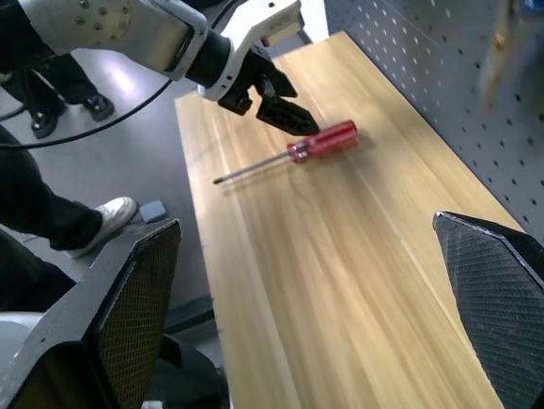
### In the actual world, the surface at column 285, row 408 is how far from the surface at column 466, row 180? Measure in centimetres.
26.7 centimeters

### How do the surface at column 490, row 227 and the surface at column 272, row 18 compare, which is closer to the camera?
the surface at column 490, row 227

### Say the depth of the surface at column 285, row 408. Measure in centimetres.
28.6 centimeters

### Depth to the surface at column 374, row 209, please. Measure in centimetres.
36.9 centimeters

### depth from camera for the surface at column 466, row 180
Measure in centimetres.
36.1 centimeters

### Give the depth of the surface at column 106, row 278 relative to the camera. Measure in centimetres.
6.8 centimeters

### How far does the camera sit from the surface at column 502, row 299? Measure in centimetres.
7.3 centimeters

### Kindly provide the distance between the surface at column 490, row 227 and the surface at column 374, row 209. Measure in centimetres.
29.4 centimeters

